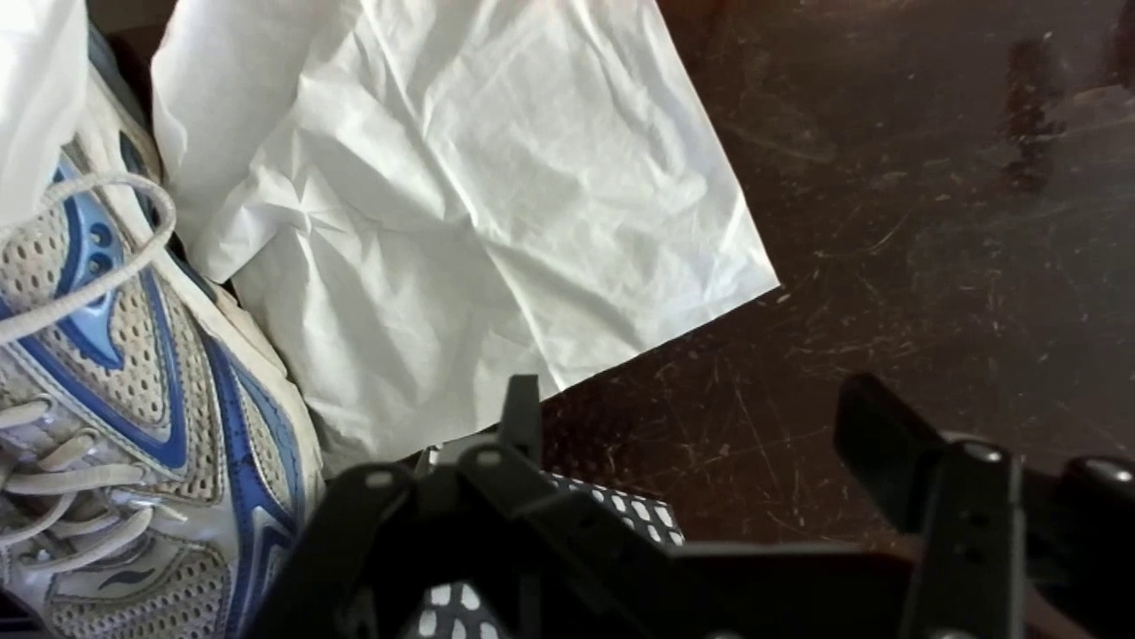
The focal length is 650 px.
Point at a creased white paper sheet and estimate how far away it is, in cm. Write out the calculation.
Pixel: (478, 212)
Endpoints: (200, 274), (677, 54)
Size in the image = sqrt((677 - 200)^2 + (274 - 54)^2) = 525 px
Actual size ≈ 19.5 cm
Depth = focal length * actual size / size in the image = 650 * 19.5 / 525 = 24.1 cm
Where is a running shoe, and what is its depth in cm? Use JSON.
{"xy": [178, 399], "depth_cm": 20.8}
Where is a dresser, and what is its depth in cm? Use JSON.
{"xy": [896, 265], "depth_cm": 27.0}
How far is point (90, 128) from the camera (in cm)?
20.7
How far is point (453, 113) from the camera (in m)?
0.240
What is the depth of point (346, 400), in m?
0.261
